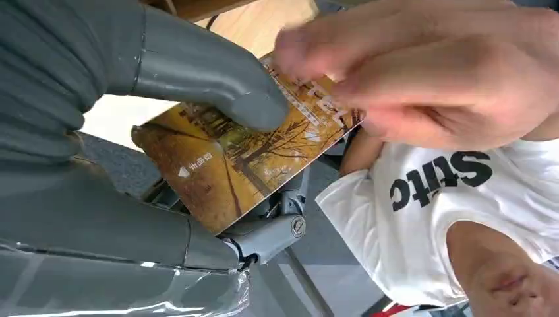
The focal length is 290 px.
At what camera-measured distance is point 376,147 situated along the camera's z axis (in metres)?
0.691

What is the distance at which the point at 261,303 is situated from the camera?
1.144m

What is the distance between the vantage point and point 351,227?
0.669 m

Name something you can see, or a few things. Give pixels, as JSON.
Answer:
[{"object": "card", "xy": [250, 165]}]
